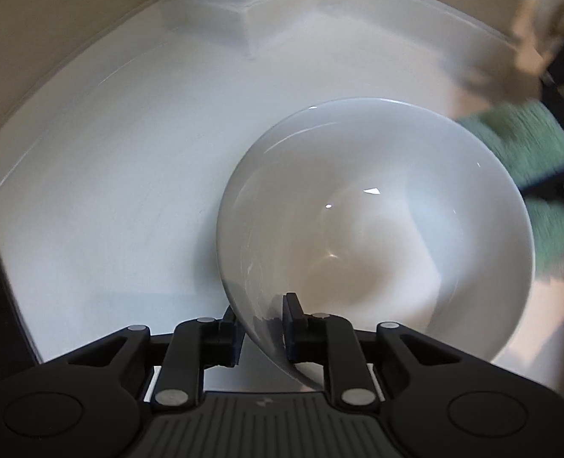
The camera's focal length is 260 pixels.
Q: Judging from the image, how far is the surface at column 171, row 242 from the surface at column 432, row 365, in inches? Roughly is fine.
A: 6 in
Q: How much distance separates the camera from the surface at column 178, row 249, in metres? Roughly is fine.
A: 0.16 m
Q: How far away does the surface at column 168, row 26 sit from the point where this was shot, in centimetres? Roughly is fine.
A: 26 cm
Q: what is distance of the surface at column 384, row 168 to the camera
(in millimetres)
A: 161 mm
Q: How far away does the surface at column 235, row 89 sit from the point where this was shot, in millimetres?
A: 211 mm
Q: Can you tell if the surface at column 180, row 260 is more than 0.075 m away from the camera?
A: yes
